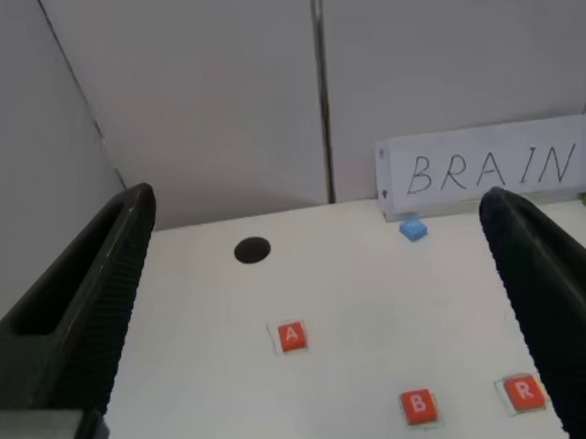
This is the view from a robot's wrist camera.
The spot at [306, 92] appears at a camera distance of 0.62 meters.
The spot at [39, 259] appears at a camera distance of 0.57 meters.
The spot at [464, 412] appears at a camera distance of 0.48 meters.
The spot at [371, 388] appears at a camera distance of 0.51 meters.
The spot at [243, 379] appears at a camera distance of 0.54 meters.
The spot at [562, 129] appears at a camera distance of 0.67 meters.
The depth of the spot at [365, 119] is 0.66 meters.
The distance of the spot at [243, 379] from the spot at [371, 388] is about 0.15 meters.
